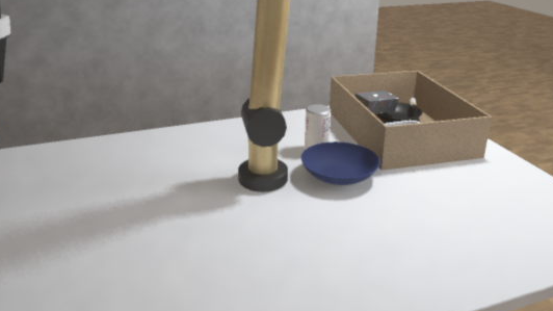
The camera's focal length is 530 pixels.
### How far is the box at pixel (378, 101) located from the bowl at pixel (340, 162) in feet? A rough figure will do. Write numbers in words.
One foot

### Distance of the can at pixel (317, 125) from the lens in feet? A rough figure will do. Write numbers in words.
Four feet

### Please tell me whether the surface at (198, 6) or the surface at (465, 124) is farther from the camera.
The surface at (198, 6)

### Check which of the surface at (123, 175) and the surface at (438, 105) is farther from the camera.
The surface at (438, 105)

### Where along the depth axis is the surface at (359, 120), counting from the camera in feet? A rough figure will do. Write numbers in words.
Five feet

